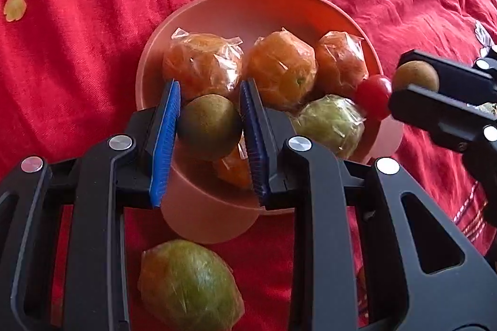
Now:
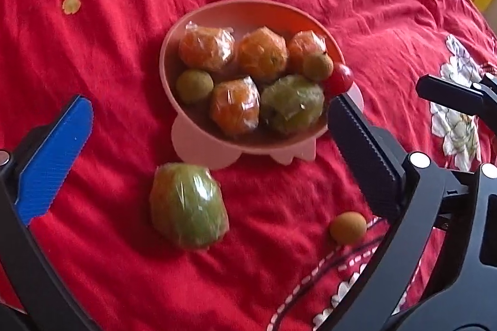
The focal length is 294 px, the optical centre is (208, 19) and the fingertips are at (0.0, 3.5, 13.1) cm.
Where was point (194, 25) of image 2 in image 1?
[185, 33]
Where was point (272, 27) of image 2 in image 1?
[292, 28]
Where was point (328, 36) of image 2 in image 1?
[363, 37]
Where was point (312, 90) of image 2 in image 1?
[351, 121]
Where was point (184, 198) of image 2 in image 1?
[185, 300]
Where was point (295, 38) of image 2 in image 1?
[324, 42]
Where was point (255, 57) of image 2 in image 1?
[275, 78]
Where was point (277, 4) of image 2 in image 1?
out of view
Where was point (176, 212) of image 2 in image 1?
[176, 314]
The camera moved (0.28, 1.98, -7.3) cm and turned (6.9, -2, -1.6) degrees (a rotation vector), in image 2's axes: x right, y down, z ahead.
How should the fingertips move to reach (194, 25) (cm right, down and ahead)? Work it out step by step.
Match in image 1: (185, 33)
Lens distortion: small
Without the rotation = (185, 33) rotated by (-6.9, 2, 1.6) degrees = (194, 68)
Disparity in y = 68 − 25 = 43 px
Pixels from centre = 68 − 19 = 49 px
Depth = (focal length × move down − pixels from centre × move ahead) / disparity = (294 × 1.98 − 49 × (-7.3)) / 43 = (582.12 − (-357.7)) / 43 = 939.82 / 43 = 21.9 cm
Right of the camera = (x − centre x) × depth / focal length = (194 − 208) × 21.9 / 294 = -1.0 cm
Down from the camera = (y − centre y) × depth / focal length = (25 − 19) × 21.9 / 294 = 0.4 cm
From the fingertips = (right, down, depth) − fingertips = (-1.0, 0.4, 21.9) − (0.0, 3.5, 13.1) = (-1.0, -3.1, 8.8) cm
Would closing now pinch that exact spot? no
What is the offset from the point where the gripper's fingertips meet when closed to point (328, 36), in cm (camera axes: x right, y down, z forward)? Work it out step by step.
Match in image 1: (363, 37)
Lens distortion: too large to triangulate
Depth ≈ 25.0 cm
Right of the camera ≈ 10.9 cm
Down from the camera ≈ 1.6 cm
From the fingertips = (right, down, depth) − fingertips = (10.9, 1.6, 25.0) − (0.0, 3.5, 13.1) = (10.9, -1.9, 11.9) cm
Would closing now pinch that exact spot? no
